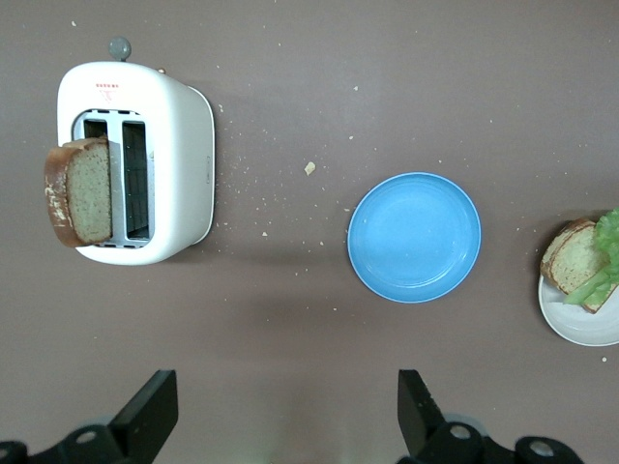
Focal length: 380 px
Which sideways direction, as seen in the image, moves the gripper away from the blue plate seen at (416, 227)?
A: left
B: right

A

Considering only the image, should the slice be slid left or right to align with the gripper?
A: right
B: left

A

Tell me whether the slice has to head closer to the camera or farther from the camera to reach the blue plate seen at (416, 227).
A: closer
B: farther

B

